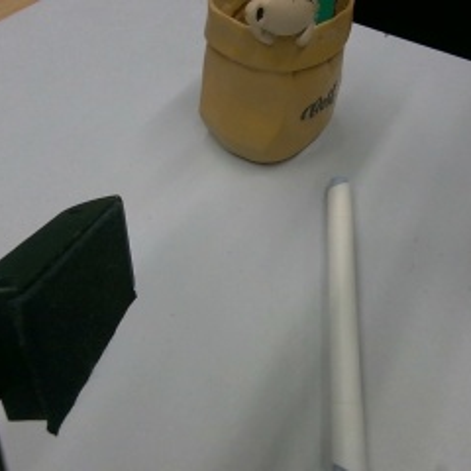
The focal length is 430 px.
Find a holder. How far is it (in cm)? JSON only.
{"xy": [273, 89], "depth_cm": 20.7}
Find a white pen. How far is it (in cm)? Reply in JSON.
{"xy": [344, 324], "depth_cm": 19.1}
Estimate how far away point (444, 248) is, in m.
0.220
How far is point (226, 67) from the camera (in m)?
0.208
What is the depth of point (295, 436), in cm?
16.6
